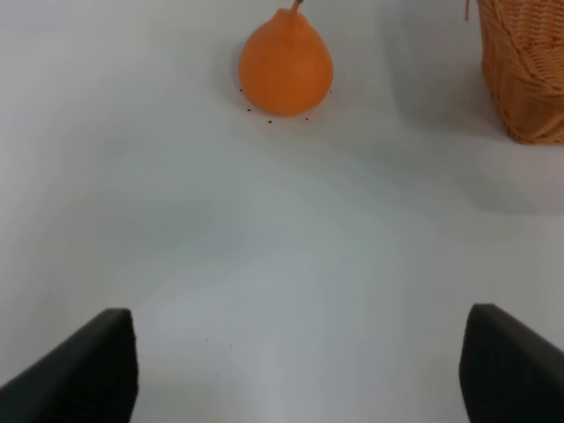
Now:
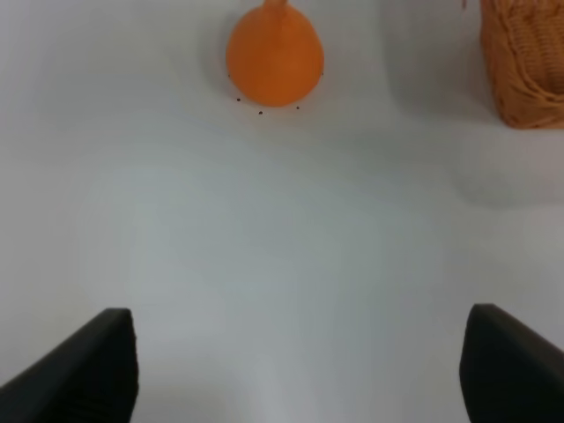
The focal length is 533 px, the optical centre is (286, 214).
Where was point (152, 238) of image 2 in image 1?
[154, 230]
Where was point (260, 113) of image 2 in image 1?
[269, 122]
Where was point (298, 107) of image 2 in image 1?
[307, 119]
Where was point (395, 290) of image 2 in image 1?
[407, 288]
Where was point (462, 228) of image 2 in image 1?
[474, 231]
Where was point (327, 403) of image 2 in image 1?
[334, 403]
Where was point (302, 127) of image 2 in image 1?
[310, 136]
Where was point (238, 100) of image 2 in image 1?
[248, 110]
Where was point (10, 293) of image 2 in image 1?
out of view
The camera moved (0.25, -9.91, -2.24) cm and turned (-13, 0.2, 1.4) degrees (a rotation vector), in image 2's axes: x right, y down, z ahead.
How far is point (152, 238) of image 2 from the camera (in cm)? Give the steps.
Same point in image 1: (154, 230)
Lens distortion: small
With the camera's turn undone = (154, 230) rotated by (13, -0.2, -1.4) degrees = (148, 111)
Shift in y = 111 − 238 = -127 px
Pixels from centre = 111 − 214 = -103 px
Depth = (focal length × move down − pixels from centre × move ahead) / shift = (533 × (-9.91) − (-103) × (-2.24)) / (-127) = (-5282.03 − 230.72) / (-127) = -5512.75 / (-127) = 43.4 cm
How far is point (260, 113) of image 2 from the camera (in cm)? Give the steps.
Same point in image 1: (269, 122)
Lens distortion: small
With the camera's turn undone = (269, 122) rotated by (13, -0.2, -1.4) degrees = (262, -9)
Shift in y = -9 − 113 = -122 px
Pixels from centre = -9 − 214 = -223 px
Depth = (focal length × move down − pixels from centre × move ahead) / shift = (533 × (-9.91) − (-223) × (-2.24)) / (-122) = (-5282.03 − 499.52) / (-122) = -5781.55 / (-122) = 47.4 cm
